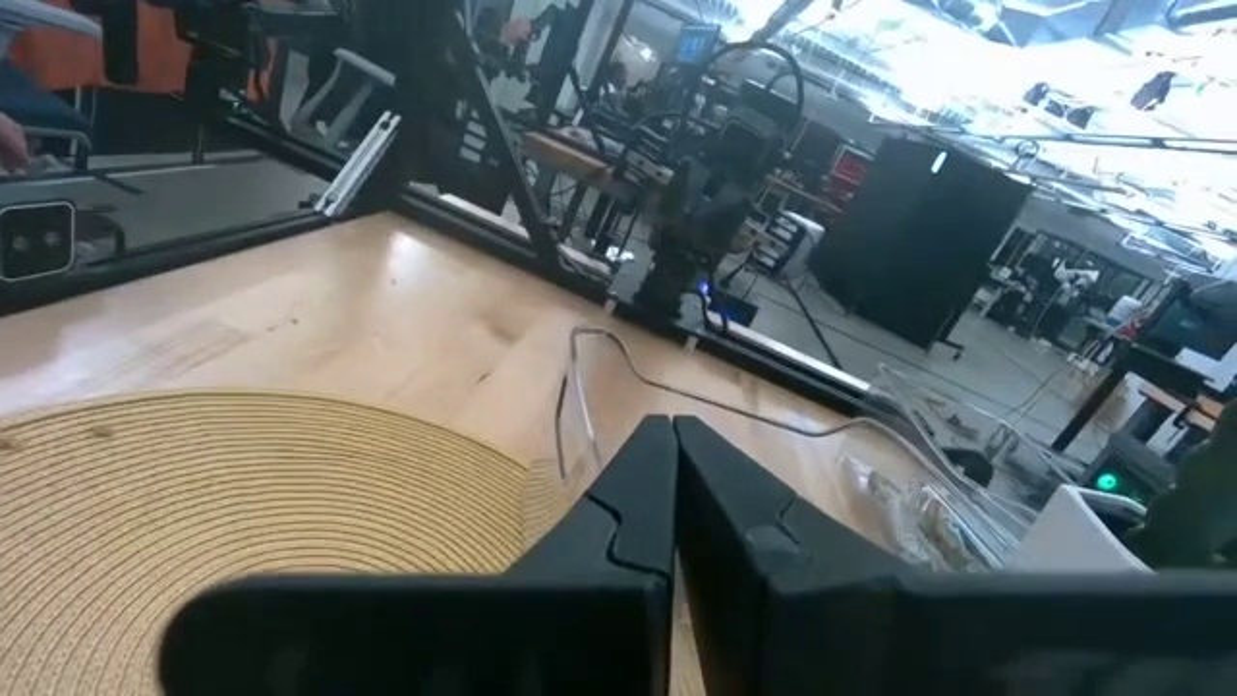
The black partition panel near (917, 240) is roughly 120.0 centimeters across.
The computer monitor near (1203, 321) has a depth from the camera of 365.9 centimeters.
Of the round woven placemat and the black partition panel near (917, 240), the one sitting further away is the black partition panel.
